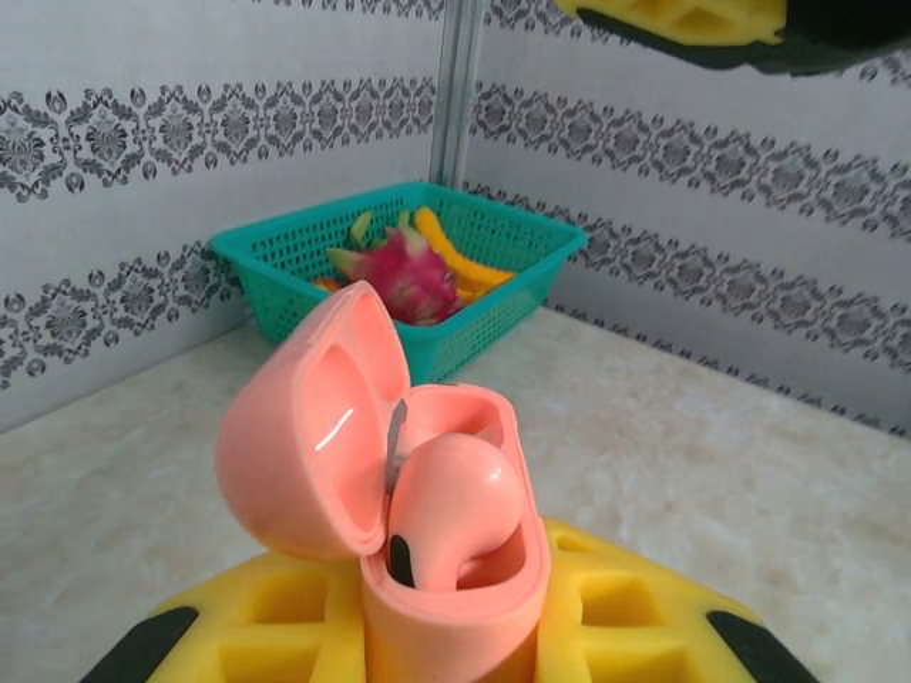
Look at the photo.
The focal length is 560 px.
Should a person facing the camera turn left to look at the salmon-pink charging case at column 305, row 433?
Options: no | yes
no
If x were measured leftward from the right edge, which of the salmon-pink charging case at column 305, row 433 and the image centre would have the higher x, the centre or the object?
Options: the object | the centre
the object
